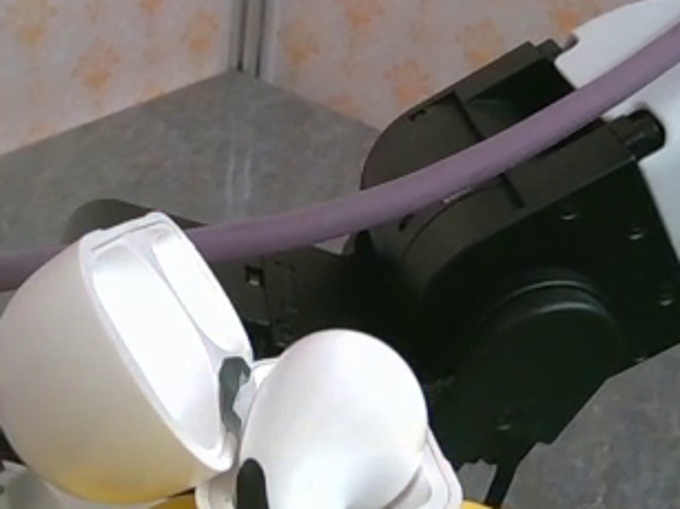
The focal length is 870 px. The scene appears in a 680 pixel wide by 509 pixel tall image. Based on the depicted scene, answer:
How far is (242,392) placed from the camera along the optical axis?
0.253ft

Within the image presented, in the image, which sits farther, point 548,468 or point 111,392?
point 548,468

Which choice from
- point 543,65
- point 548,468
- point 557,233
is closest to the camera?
point 557,233

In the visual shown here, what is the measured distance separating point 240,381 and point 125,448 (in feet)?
0.056

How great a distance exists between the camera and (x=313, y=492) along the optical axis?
0.065m

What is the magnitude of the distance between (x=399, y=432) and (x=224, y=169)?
27.48 inches

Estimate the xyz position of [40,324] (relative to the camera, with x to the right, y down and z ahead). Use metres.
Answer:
(-0.022, 0.005, 0.063)

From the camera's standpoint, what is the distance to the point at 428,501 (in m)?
0.068

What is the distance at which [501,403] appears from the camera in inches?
7.63

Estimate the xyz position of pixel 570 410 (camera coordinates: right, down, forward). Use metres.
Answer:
(0.052, 0.035, 0.198)

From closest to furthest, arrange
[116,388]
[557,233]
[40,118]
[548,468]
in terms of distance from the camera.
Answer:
1. [116,388]
2. [557,233]
3. [548,468]
4. [40,118]

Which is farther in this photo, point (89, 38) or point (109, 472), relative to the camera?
point (89, 38)

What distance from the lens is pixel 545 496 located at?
49.5 centimetres

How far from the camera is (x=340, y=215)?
174 millimetres

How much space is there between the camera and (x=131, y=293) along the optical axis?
2.63 inches

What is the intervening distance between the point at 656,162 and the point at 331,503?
0.139m

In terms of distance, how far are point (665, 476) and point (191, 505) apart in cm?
49.4

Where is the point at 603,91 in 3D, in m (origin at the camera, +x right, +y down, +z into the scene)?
(0.058, -0.036, 0.191)

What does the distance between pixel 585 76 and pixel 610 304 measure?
0.182 feet

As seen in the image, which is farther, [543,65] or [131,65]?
[131,65]

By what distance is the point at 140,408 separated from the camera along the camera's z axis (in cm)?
6.1

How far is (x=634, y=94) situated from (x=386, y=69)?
71.4 cm

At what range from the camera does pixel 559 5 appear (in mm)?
761
